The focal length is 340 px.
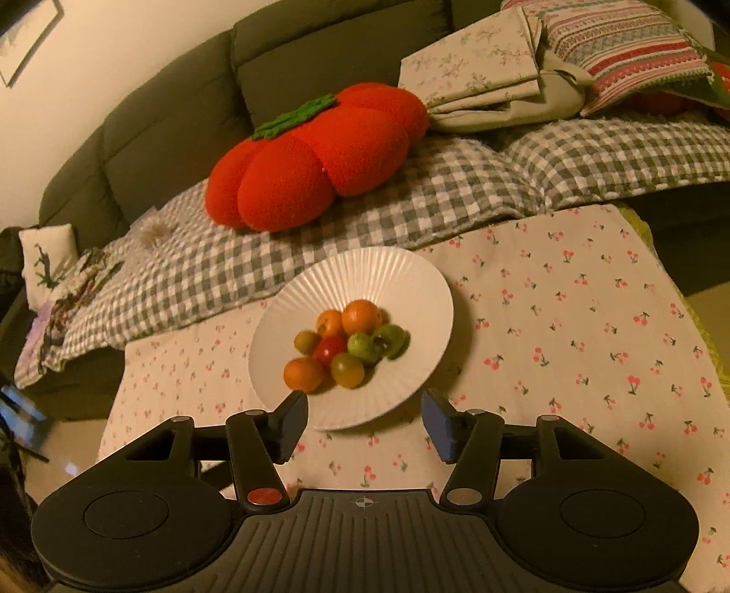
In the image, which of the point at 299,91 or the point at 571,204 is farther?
the point at 299,91

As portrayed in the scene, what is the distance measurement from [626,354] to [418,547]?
0.29 meters

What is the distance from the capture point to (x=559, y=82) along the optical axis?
1.213ft

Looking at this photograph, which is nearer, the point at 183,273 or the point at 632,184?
the point at 632,184

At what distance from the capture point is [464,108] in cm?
47.5

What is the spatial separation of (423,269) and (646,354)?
0.23 meters

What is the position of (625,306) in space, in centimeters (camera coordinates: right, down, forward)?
(24.8, -0.9, 25.8)

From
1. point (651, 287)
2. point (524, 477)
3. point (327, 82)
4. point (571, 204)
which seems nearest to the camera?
point (524, 477)

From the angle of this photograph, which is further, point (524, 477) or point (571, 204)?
point (571, 204)

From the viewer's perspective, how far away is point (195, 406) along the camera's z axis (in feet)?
1.27

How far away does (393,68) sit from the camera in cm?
65.9

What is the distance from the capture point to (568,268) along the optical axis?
12.33 inches

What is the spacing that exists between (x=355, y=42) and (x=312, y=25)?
5.14 inches

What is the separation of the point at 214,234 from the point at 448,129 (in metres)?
0.43

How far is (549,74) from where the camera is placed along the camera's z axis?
0.37 m

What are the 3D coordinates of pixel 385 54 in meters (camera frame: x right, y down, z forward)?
(0.046, -0.628, 0.644)

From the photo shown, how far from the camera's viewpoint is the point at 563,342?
0.886ft

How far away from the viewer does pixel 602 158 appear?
0.34m

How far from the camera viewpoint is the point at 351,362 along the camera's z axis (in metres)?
0.30

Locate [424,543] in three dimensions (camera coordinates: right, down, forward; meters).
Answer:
(0.009, 0.036, 0.045)

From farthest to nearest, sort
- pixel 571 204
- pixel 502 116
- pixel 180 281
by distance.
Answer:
pixel 180 281 > pixel 502 116 > pixel 571 204

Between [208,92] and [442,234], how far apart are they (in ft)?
2.74

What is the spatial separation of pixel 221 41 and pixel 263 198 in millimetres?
800
